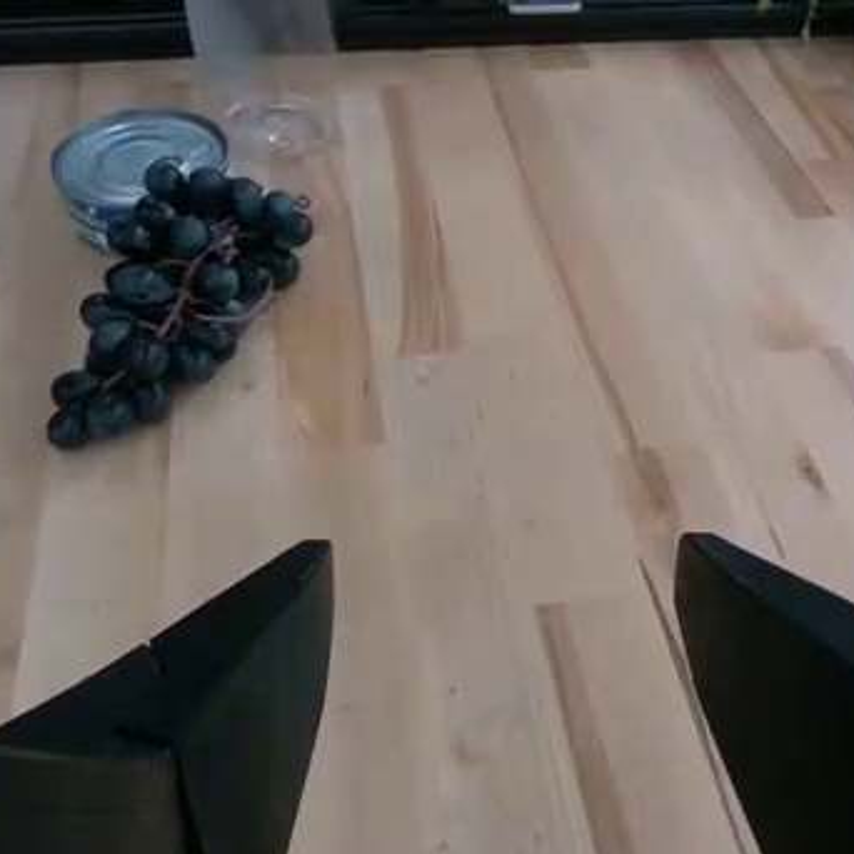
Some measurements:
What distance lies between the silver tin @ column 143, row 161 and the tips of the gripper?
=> About 14.4 in from the silver tin @ column 143, row 161.
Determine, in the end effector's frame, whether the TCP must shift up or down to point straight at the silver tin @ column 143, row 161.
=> You'd move up.
